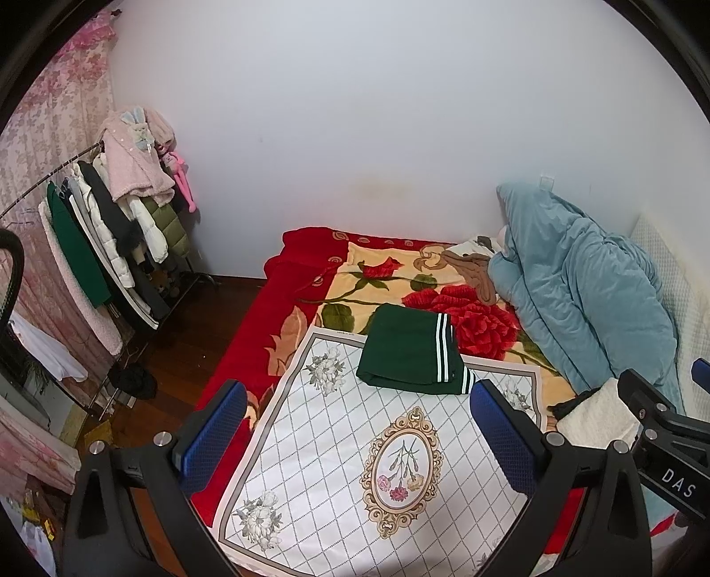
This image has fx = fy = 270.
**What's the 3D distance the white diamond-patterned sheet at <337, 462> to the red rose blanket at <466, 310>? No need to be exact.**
around 26 in

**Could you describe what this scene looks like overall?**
This is a bedroom corner with plain pale walls, where a bed is layered with patterned covers, folded fabric and a bunched-up quilt. Clothes hang on a rack to the left, in front of a pink floral curtain and above a dark wooden floor. Dark gripper arms with blue pads reach in from the bottom and right edges.

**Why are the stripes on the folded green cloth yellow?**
They're white, not yellow.

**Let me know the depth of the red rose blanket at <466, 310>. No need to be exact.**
around 36 in

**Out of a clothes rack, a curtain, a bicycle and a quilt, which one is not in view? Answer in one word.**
Bicycle

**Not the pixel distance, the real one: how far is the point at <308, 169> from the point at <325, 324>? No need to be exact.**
around 28 in

